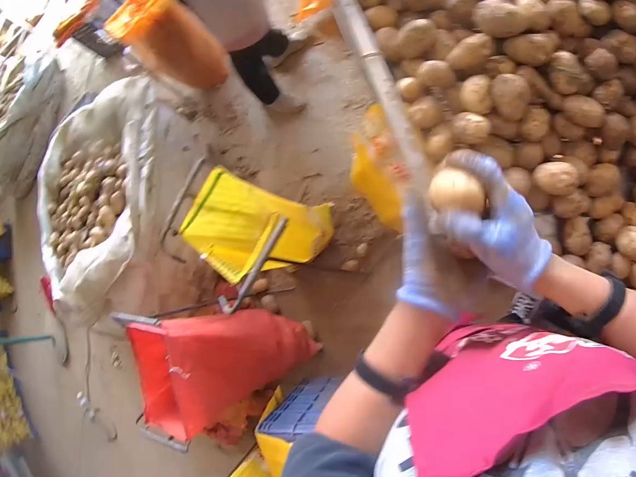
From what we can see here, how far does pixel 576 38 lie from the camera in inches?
13.72

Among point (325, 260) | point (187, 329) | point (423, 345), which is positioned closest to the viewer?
point (423, 345)

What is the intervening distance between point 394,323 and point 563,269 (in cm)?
17.0

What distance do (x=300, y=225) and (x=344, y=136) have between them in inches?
22.66

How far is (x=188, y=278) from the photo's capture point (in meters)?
1.30

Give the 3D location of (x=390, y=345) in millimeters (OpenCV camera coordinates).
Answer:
(65, 103, 307)

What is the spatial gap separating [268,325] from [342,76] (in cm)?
111.6

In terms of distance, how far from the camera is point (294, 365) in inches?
50.13

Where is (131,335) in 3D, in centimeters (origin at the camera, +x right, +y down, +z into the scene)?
(-55.8, 27.3, 83.6)

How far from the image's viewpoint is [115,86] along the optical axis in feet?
4.13

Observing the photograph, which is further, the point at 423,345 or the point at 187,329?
the point at 187,329

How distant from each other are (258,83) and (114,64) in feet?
4.89

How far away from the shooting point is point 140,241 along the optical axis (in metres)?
1.07

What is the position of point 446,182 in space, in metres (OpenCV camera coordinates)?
(0.110, -0.049, 0.273)

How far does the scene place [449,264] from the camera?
30.4cm

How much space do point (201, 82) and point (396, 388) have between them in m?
1.79

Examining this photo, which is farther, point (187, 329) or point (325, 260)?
point (325, 260)

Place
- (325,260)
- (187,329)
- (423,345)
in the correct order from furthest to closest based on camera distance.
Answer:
1. (325,260)
2. (187,329)
3. (423,345)

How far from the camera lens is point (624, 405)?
137mm

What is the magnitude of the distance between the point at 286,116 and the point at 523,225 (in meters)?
1.38

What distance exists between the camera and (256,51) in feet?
4.37

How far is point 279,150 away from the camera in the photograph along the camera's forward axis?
152.4 centimetres
